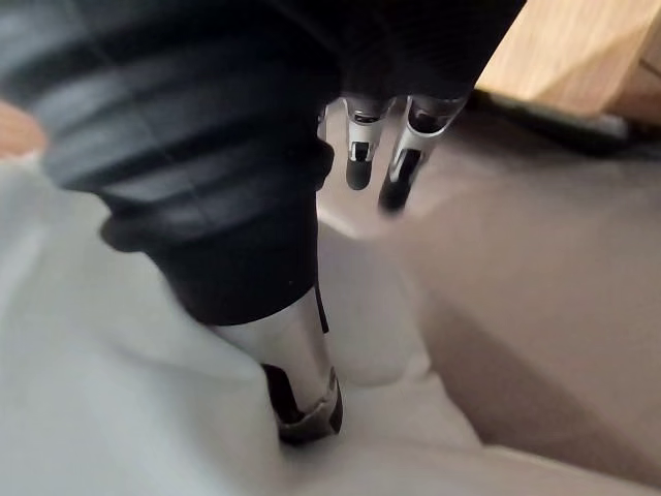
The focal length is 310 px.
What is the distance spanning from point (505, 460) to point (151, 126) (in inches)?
4.33

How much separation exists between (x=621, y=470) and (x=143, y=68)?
0.690 ft

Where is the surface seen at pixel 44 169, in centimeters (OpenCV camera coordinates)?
(-4.0, -1.3, 4.4)

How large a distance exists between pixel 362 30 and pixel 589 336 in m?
0.176

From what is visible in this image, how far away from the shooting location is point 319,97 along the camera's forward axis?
8.1 cm

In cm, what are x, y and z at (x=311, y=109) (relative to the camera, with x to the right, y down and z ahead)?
(-0.3, -3.9, 8.1)

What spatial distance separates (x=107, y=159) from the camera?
45 mm

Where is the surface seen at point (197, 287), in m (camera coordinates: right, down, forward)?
(-0.024, 0.005, 0.061)

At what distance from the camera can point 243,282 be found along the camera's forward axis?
6.1 centimetres

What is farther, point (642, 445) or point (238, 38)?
point (642, 445)

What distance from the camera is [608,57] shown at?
188 mm

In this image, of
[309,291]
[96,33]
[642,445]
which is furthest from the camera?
[642,445]

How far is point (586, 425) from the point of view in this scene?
5.32 inches

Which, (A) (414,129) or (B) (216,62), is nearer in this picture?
(B) (216,62)

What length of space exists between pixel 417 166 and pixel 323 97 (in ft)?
0.345

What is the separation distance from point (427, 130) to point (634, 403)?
0.155 meters

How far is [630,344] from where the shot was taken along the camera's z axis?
15.1 centimetres

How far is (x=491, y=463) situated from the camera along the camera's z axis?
0.269ft

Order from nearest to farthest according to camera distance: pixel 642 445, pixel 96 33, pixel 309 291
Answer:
pixel 96 33 < pixel 309 291 < pixel 642 445

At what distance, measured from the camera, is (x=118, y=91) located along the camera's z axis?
64mm

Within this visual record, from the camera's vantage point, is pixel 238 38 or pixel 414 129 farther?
pixel 414 129

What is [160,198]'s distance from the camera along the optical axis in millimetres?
48
